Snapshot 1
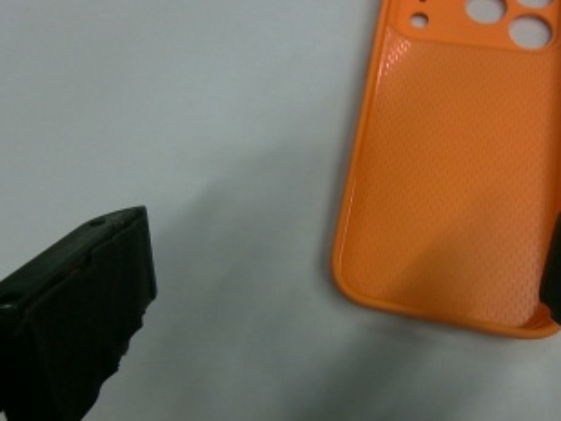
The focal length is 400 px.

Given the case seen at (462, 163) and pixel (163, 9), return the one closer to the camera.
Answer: The case seen at (462, 163)
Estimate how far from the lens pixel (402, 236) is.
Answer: 0.133 m
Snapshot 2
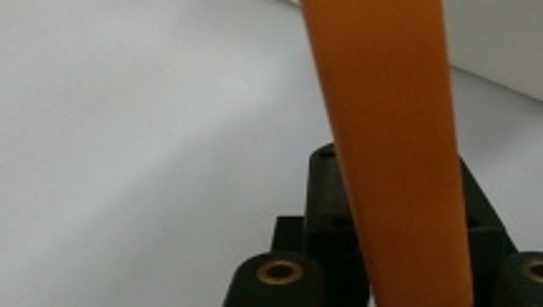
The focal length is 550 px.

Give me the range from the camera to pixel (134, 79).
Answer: 0.307 m
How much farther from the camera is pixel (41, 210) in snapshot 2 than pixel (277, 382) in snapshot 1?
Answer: 0.125 m
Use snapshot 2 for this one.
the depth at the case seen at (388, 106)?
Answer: 0.063 m
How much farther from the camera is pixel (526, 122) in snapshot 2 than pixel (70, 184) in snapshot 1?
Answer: 0.078 m
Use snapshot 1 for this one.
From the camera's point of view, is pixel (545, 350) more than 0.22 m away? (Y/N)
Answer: N
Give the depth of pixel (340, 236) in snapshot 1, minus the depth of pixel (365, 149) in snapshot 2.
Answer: 0.068 m
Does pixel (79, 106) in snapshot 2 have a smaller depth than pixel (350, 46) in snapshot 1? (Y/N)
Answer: N
